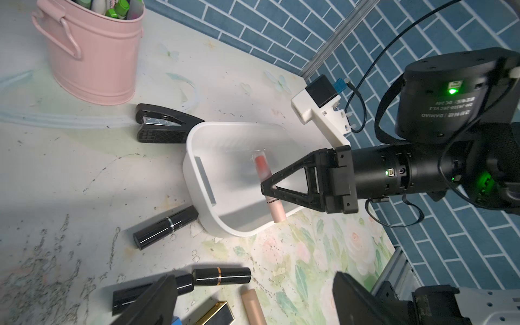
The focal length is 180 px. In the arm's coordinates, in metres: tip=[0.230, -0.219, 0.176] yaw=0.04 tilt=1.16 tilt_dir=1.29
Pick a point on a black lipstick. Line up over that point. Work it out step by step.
Black lipstick: at (166, 224)
Going straight down, the gripper lands at: (168, 292)
Offset right in the image ≈ -0.022 m
Offset up in the image ≈ 0.065 m
Image right, in the arm's axes = (cos(yaw), sin(yaw)) = (cos(0.04), sin(0.04)) = (0.999, 0.040)
Image up, in the arm's axes = (-sin(yaw), cos(yaw)) = (-0.040, 0.999)
Move = offset right · image right + offset up · image up = -0.022 · (0.999, 0.040) + 0.065 · (-0.040, 0.999) = (-0.025, 0.064) m
Goal = tip + move = (0.230, -0.219) + (-0.025, 0.064) = (0.205, -0.155) m
Length of the move = √((-0.025)² + 0.064²) = 0.069 m
Lined up before moving (within 0.02 m)? 0.069 ≥ 0.02, so no
